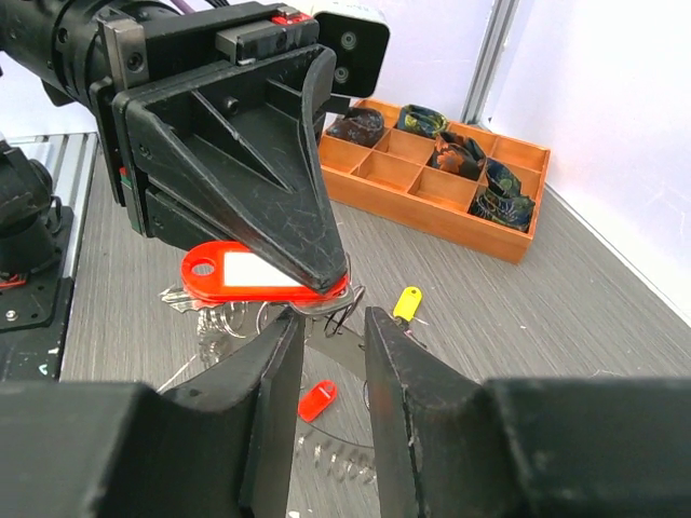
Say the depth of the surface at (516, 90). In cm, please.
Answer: 78.0 centimetres
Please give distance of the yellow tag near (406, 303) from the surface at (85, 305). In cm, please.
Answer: 36.0 centimetres
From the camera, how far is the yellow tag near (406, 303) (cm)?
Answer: 49.2 centimetres
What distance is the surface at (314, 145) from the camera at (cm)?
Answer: 15.2 centimetres
